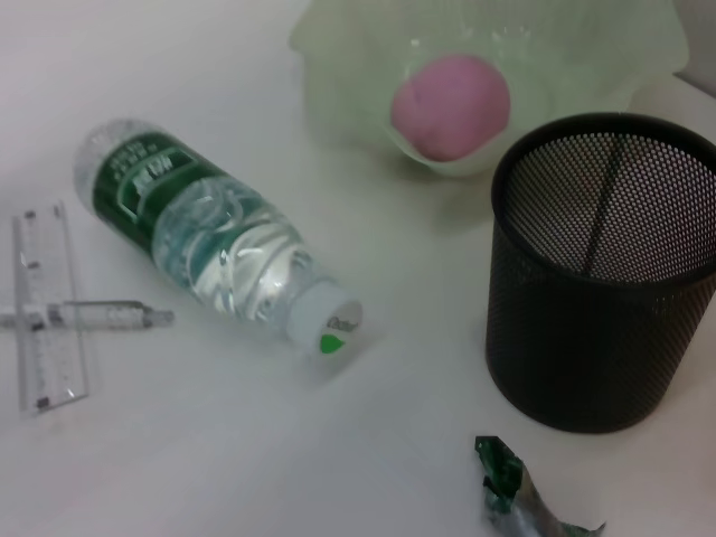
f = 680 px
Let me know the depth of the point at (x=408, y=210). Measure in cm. ~37.4 centimetres
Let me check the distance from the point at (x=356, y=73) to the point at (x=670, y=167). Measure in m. ~0.220 metres
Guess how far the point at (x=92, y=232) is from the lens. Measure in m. ~0.387 metres
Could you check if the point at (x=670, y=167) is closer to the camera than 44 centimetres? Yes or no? yes
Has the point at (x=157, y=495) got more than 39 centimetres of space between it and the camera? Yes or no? no
